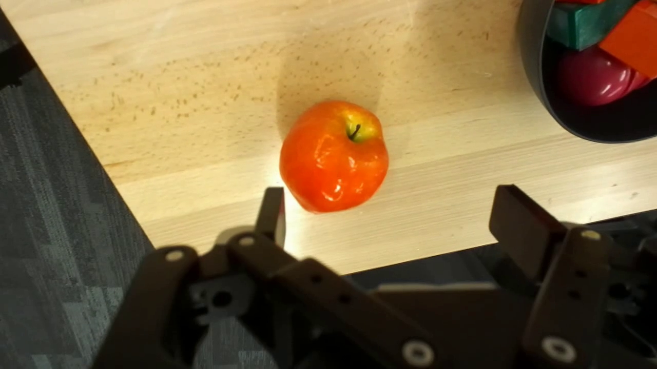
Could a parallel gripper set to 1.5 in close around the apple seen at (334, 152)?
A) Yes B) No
B

